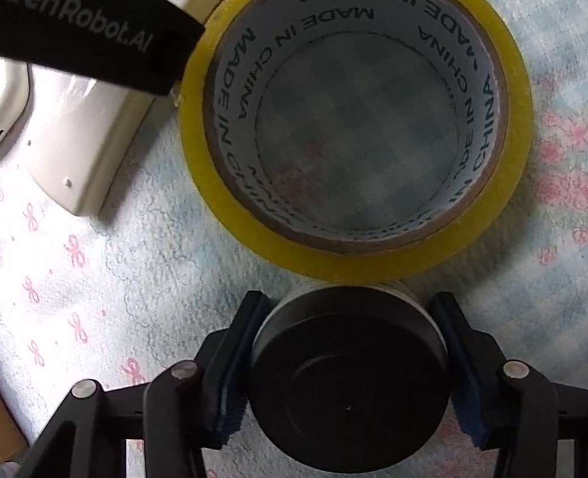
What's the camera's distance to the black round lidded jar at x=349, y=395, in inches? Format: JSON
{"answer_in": 3.0}

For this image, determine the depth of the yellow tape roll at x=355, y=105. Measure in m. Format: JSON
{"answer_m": 0.115}

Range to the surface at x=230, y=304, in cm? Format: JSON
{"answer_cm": 12.9}

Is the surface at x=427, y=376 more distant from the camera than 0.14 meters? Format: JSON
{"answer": false}

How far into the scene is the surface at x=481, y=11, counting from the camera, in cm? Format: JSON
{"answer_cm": 7.0}

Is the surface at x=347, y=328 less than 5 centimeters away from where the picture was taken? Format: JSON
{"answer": false}

